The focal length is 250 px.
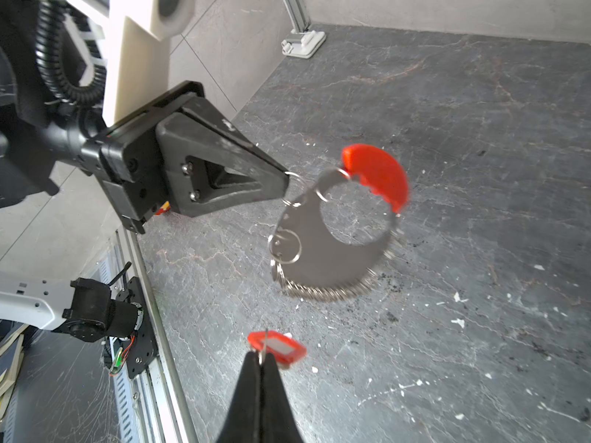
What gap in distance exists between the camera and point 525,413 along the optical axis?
24.6 cm

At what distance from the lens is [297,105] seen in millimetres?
551

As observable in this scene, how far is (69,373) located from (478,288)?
779 mm

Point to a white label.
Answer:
(277, 347)

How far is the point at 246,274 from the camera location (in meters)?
0.42

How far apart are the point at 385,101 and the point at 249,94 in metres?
0.43

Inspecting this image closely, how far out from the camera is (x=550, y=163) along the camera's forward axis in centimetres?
31.9

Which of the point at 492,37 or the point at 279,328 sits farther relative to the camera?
the point at 492,37

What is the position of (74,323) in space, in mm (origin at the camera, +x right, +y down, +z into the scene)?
(-359, 155, 355)

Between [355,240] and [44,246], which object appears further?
[44,246]

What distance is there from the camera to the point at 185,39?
21.87 inches

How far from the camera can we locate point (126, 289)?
0.52 meters

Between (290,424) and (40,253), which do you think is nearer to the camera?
(290,424)

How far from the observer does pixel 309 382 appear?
0.32m

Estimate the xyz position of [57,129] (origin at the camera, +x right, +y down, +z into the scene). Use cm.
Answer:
(-16.6, -6.0, 15.1)

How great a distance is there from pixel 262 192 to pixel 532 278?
0.29 m

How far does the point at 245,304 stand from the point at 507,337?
0.31 metres

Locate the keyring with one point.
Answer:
[321, 249]

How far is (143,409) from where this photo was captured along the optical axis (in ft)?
1.27
